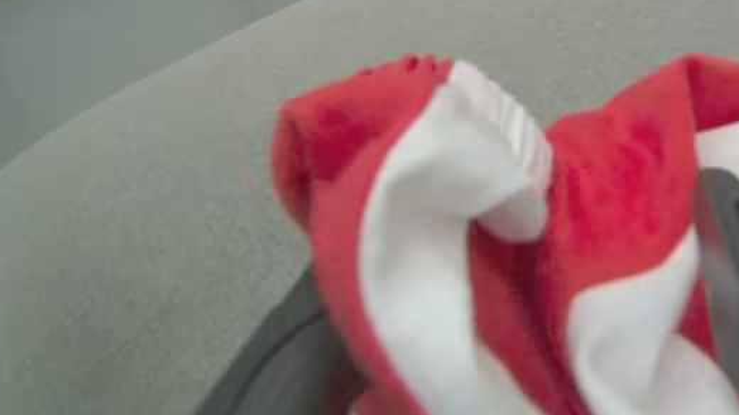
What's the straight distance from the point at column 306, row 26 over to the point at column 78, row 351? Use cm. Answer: about 24.9 centimeters
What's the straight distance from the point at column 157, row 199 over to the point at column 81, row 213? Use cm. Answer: about 4.2 centimeters
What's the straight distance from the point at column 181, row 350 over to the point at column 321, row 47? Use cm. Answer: about 21.7 centimeters
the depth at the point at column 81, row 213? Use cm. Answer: about 37.4 centimeters
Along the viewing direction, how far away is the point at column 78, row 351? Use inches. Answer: about 11.8 inches
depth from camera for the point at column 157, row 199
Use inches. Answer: about 14.0 inches
